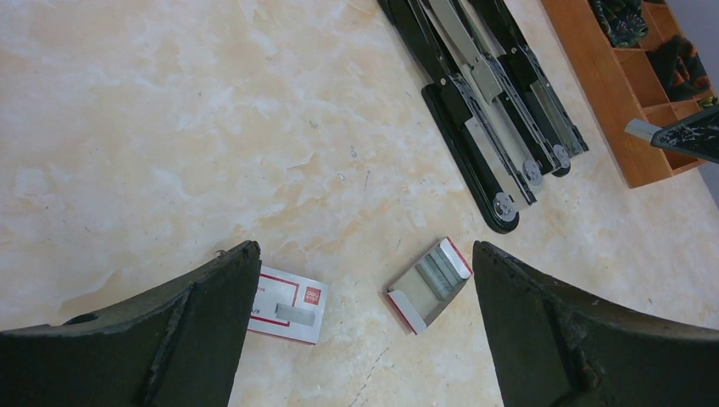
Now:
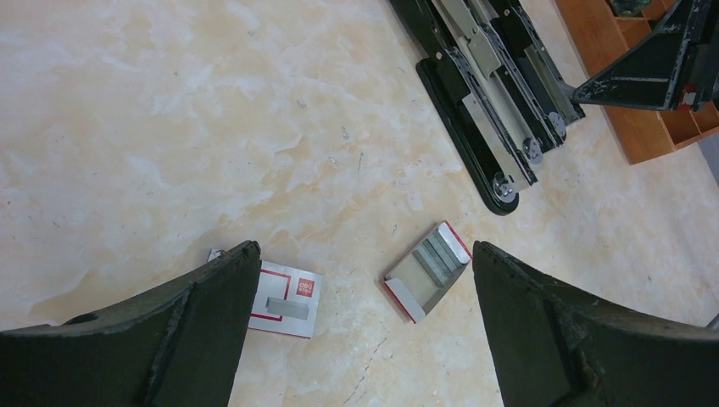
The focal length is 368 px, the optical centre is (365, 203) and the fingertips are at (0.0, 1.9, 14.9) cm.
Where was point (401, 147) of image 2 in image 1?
[406, 166]
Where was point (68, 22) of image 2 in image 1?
[106, 47]
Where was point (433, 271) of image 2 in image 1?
[434, 285]
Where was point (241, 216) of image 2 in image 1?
[254, 227]
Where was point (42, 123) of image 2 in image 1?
[80, 137]
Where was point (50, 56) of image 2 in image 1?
[89, 77]
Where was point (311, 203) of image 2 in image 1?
[320, 217]
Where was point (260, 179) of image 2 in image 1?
[273, 192]
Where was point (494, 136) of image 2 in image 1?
[495, 158]
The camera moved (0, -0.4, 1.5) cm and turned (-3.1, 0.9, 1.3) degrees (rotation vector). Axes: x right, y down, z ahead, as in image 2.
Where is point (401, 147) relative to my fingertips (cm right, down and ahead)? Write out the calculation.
Same point in image 1: (406, 166)
Lens distortion: small
Corrected for the turn = (406, 166) rotated by (3.1, -0.9, -1.3) degrees = (399, 145)
Disparity in x = 399 - 401 = -2 px, too small to triangulate
Estimated depth ≈ 29.9 cm
Right of the camera = (x - centre x) · depth / focal length = (401 - 365) · 29.9 / 368 = 2.9 cm
Down from the camera = (y - centre y) · depth / focal length = (147 - 203) · 29.9 / 368 = -4.5 cm
Offset = (right, down, depth) - fingertips = (2.9, -4.5, 29.9) - (0.0, 1.9, 14.9) = (2.9, -6.4, 15.0) cm
Between the fingers? no
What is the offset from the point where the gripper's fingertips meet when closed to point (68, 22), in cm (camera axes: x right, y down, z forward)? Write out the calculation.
Same point in image 1: (106, 47)
Lens distortion: small
Corrected for the turn = (106, 47) rotated by (3.1, -0.9, -1.3) degrees = (87, 27)
Disparity in x = 87 - 68 = 19 px
Pixels from centre = 87 - 365 = -278 px
Depth = (focal length · move right - pixels from centre · move ahead) / disparity = (368 · 0 - (-278) · 1.5) / 19 = (0 - (-417)) / 19 = 417 / 19 = 21.9 cm
Right of the camera ≈ -18.0 cm
Down from the camera ≈ -10.9 cm
Offset = (right, down, depth) - fingertips = (-18.0, -10.9, 21.9) - (0.0, 1.9, 14.9) = (-18.0, -12.8, 7.0) cm
Between the fingers? no
